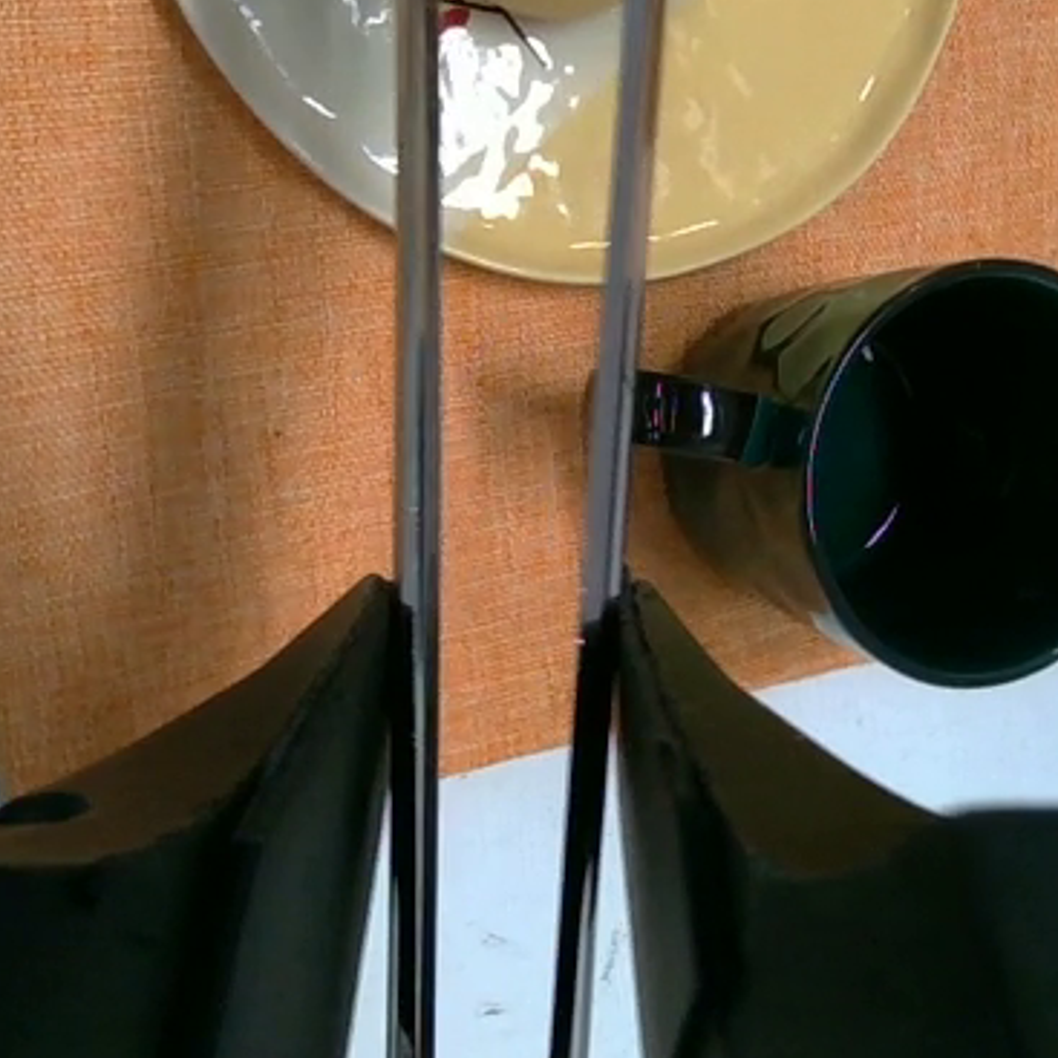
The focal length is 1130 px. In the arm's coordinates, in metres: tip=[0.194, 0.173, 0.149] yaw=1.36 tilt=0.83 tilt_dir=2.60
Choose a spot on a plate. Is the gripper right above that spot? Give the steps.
Plate: pixel (814, 15)
Spot straight below the gripper: (347, 485)
Error right in the image ~ 0.119 m
Error up in the image ~ 0.118 m
Image right, in the arm's axes = (cos(yaw), sin(yaw)) = (cos(1.36), sin(1.36)) = (0.209, 0.978)
Image up, in the arm's axes = (-sin(yaw), cos(yaw)) = (-0.978, 0.209)
Move = error right * image right + error up * image up = 0.119 * (0.209, 0.978) + 0.118 * (-0.978, 0.209) = (-0.091, 0.141) m
Target = tip + move = (0.194, 0.173) + (-0.091, 0.141) = (0.103, 0.314) m
Distance to move = sqrt((-0.091)**2 + 0.141**2) = 0.168 m
Lined up (within 0.02 m)? 0.168 >= 0.02, so no
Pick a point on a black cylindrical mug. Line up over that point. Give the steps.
Black cylindrical mug: pixel (915, 454)
Spot straight below the gripper: (347, 485)
Error right in the image ~ 0.153 m
Error up in the image ~ 0.005 m
Image right, in the arm's axes = (cos(yaw), sin(yaw)) = (cos(1.36), sin(1.36)) = (0.209, 0.978)
Image up, in the arm's axes = (-sin(yaw), cos(yaw)) = (-0.978, 0.209)
Move = error right * image right + error up * image up = 0.153 * (0.209, 0.978) + 0.005 * (-0.978, 0.209) = (0.027, 0.151) m
Target = tip + move = (0.194, 0.173) + (0.027, 0.151) = (0.221, 0.324) m
Distance to move = sqrt(0.027**2 + 0.151**2) = 0.153 m
Already lined up (within 0.02 m)? 0.153 >= 0.02, so no
